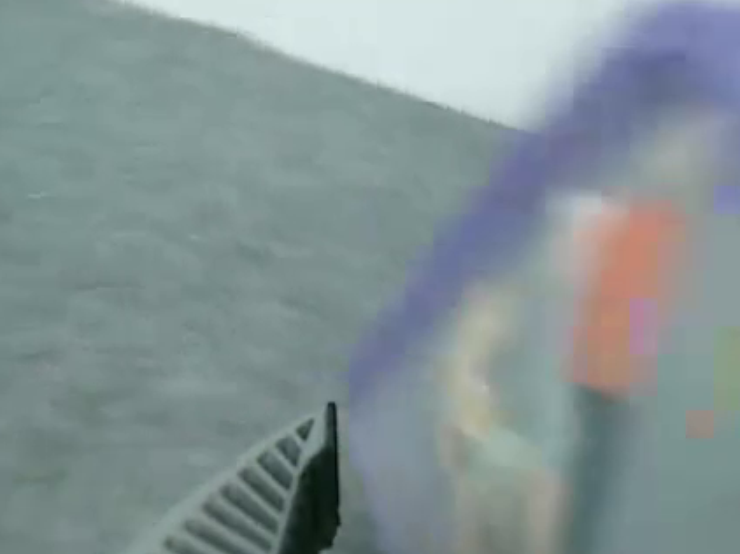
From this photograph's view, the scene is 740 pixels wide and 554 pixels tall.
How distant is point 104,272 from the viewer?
13.76 inches

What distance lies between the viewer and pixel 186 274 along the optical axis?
36.1 centimetres

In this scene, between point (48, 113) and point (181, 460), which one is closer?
point (181, 460)

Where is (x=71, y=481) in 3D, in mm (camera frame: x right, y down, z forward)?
(-107, 73, 287)

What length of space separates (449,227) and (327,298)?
94 mm

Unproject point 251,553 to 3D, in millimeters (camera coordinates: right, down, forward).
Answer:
(-14, 32, 91)

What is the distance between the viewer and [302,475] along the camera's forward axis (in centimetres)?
10.6

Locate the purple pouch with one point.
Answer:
(670,349)

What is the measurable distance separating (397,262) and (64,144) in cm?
17.1

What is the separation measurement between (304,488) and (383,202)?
33.1 centimetres

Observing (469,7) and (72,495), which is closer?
(72,495)

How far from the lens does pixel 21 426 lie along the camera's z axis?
0.968 ft

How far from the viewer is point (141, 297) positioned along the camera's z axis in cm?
34.6

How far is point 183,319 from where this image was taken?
0.344 m

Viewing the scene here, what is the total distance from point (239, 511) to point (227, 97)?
38.1 cm

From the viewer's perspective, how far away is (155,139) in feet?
1.350

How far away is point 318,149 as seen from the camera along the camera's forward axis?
442mm

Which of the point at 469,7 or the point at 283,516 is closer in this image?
the point at 283,516
